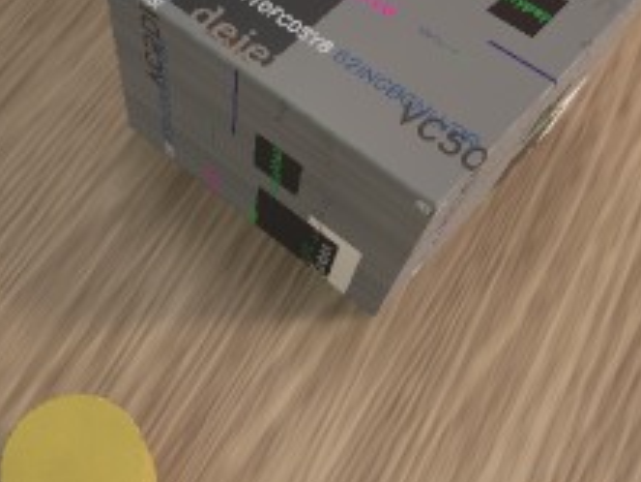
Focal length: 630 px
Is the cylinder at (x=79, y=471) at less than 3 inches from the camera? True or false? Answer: false
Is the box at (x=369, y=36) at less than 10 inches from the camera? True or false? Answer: true
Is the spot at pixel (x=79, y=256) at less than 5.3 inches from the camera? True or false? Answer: false
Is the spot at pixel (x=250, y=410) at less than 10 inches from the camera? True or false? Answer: true
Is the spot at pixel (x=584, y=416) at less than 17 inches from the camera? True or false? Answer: true
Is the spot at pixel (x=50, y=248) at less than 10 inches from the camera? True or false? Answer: true
